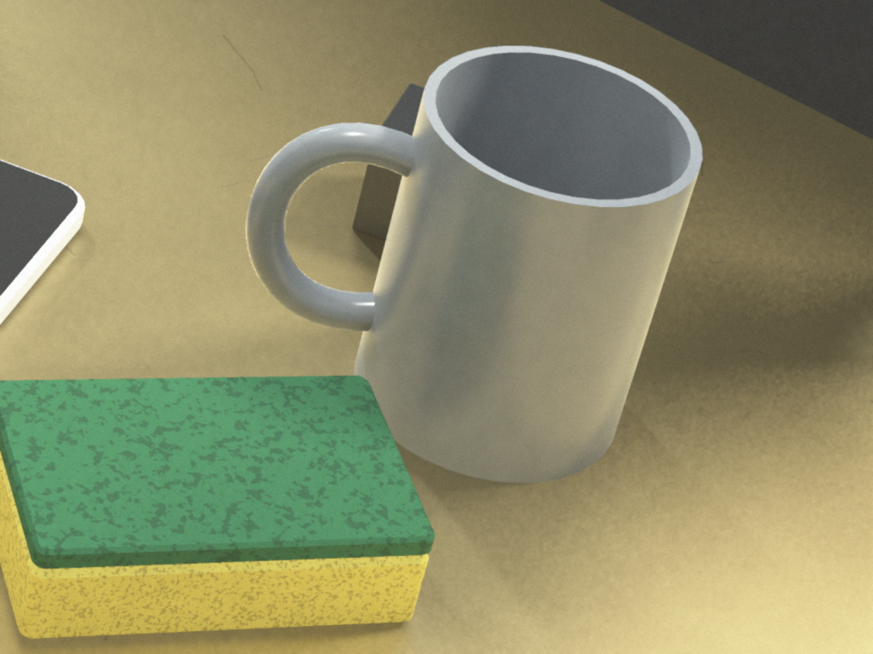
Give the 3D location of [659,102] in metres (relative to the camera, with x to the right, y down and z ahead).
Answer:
(0.057, -0.057, 0.776)

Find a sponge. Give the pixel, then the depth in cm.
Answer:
(204, 506), 70.1 cm

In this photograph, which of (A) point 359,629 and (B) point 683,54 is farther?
(B) point 683,54

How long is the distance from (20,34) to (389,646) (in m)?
0.268

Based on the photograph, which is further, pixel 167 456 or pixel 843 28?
pixel 843 28

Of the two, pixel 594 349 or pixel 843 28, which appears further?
pixel 843 28

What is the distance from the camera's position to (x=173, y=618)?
701 millimetres

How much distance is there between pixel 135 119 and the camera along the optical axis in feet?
2.878

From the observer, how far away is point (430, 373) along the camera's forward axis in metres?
0.766

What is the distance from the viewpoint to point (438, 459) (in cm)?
77.7

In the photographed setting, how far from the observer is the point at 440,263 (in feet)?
2.463

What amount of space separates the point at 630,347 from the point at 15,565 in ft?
0.559

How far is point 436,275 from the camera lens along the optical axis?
0.753 metres

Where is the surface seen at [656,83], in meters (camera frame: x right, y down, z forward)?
(0.069, -0.077, 0.959)

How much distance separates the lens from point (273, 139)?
885 millimetres

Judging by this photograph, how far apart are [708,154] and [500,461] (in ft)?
0.625

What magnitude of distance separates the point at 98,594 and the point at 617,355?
15.4 centimetres

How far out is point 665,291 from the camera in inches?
34.05
